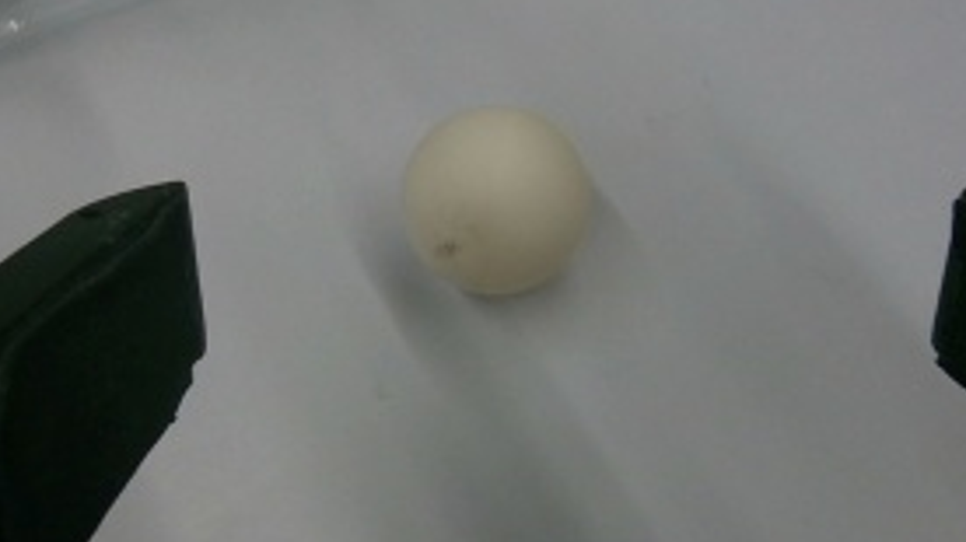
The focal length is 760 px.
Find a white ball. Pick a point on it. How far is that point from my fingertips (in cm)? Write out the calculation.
Where the fingertips would meet: at (562, 208), depth: about 11.2 cm
White ball: at (495, 173), depth: about 14.4 cm
Forward = object depth - fingertip depth = 14.4 - 11.2 = 3.2 cm
Right of the fingertips: about -1.0 cm
Down from the fingertips: about -0.5 cm
Distance = sqrt(forward^2 + right^2 + down^2) = sqrt(3.2^2 + (-1.0)^2 + (-0.5)^2) = 3.4 cm
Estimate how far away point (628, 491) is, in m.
0.151
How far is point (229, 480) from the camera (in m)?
0.149
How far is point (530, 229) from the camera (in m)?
0.145
